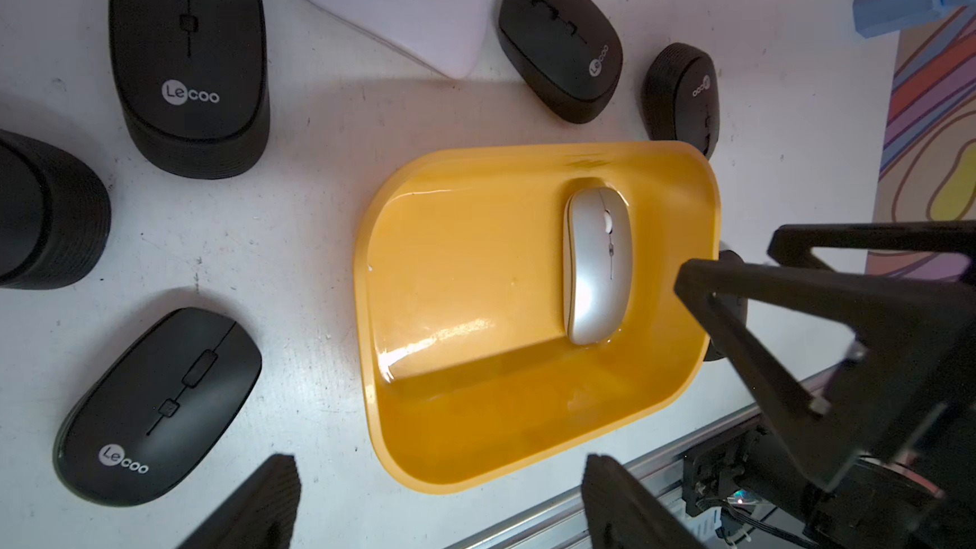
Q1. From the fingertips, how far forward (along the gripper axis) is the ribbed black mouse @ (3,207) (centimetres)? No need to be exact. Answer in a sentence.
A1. The along-axis distance from the fingertips to the ribbed black mouse @ (3,207) works out to 7 centimetres.

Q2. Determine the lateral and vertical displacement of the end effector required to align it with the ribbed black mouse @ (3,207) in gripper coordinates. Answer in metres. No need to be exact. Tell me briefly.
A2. The gripper should go 0.16 metres left and 0.04 metres up.

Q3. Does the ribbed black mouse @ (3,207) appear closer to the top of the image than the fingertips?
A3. Yes.

